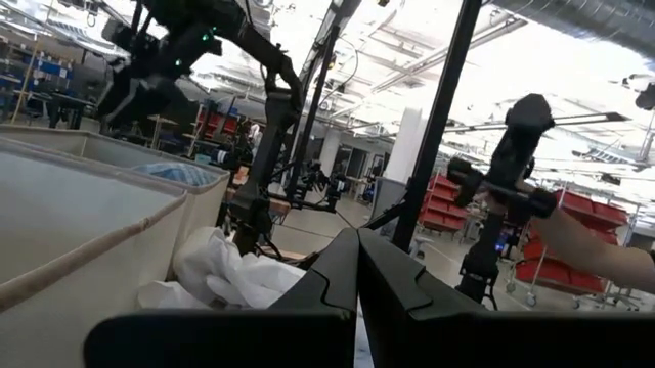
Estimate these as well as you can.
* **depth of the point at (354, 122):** 4841 mm
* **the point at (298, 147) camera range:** 2294 mm
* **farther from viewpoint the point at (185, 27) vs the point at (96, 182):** the point at (185, 27)
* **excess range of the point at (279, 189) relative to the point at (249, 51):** 1707 mm
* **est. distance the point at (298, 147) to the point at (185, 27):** 1791 mm
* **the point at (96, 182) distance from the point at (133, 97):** 166 mm
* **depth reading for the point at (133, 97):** 465 mm
